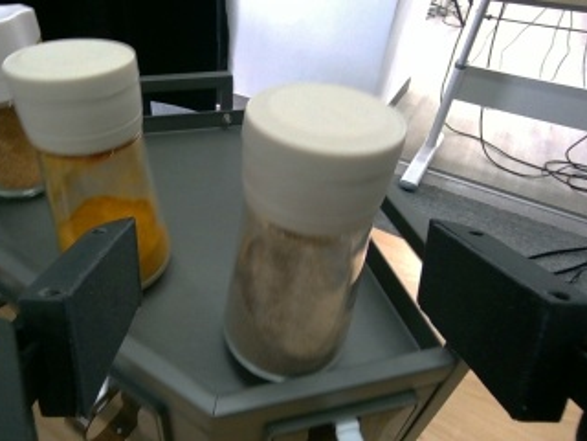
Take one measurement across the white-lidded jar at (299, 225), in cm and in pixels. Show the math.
Real span ≈ 13.4 cm
Opposite edges: (262, 375), (334, 85)
Apparent span = √((334 − 262)² + (375 − 85)²) = 299 px
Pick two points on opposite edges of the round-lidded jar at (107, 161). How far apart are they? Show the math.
Real span ≈ 4.8 cm
Opposite edges: (43, 173), (146, 155)
Apparent span = √((146 − 43)² + (173 − 155)²) = 105 px
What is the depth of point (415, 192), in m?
1.708
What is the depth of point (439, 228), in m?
0.091
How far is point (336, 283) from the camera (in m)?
0.161
